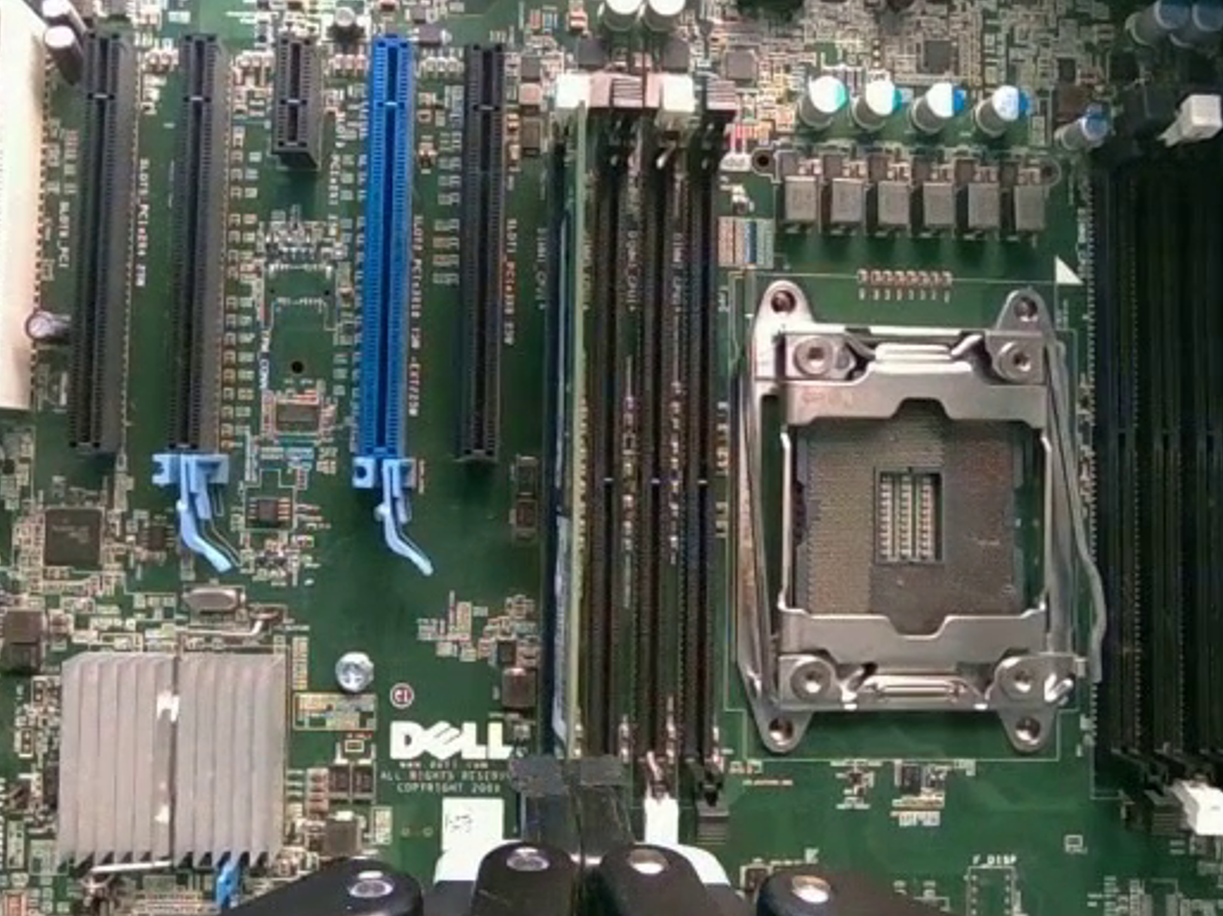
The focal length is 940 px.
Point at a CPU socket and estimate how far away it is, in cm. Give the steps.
Position in the image: (910, 510)
Endpoints: (910, 329), (910, 710)
Span in pixels = 710 - 329 = 381 px
Real span ≈ 8.4 cm
Distance = focal length × real span / span in pixels = 940 × 8.4 / 381 = 20.7 cm
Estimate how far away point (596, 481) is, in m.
0.20
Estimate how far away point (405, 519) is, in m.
0.20
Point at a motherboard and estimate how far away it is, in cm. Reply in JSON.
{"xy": [660, 320], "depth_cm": 20.8}
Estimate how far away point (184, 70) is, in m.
0.20
